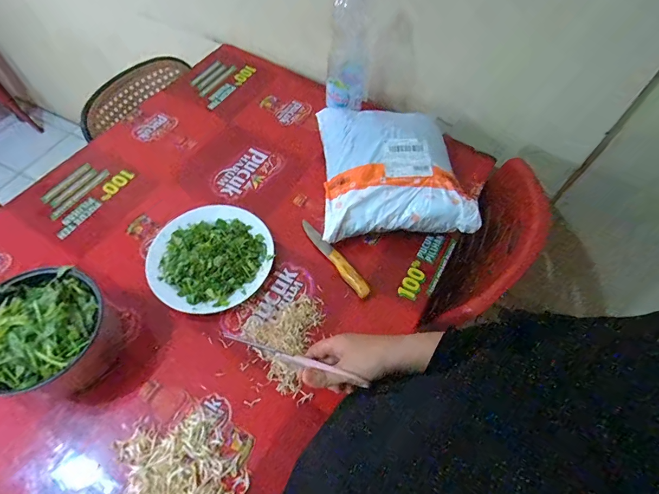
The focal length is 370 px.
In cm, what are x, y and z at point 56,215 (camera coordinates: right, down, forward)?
(-52.8, -6.1, 73.5)

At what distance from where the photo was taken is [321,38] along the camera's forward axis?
793 mm

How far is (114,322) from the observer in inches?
25.02

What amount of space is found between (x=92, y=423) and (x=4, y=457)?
0.113 meters

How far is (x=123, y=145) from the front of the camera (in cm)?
82.4

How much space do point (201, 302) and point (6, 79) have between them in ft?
5.919

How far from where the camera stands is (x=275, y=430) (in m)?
0.553

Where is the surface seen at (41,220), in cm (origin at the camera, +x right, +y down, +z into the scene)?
(-55.5, -5.2, 73.3)

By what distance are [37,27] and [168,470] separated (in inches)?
67.99

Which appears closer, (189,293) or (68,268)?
(68,268)

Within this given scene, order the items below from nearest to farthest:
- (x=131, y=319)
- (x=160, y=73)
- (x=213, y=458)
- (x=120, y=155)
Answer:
(x=213, y=458) → (x=131, y=319) → (x=120, y=155) → (x=160, y=73)

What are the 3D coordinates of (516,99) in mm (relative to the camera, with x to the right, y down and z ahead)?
(339, -267, 657)

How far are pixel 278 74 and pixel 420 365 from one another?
2.767 feet

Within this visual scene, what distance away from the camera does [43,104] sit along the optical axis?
1.806 meters

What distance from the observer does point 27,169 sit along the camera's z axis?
67.81 inches

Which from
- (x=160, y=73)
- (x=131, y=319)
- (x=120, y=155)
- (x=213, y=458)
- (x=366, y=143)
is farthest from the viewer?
(x=160, y=73)

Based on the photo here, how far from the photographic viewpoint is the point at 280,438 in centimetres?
54.7

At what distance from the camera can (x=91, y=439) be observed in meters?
0.541

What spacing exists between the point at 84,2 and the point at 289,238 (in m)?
1.274

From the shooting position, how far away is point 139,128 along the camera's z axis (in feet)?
2.822

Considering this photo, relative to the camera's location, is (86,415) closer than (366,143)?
Yes

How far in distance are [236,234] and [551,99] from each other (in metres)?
0.594

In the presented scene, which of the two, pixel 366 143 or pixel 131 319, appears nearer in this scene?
pixel 131 319
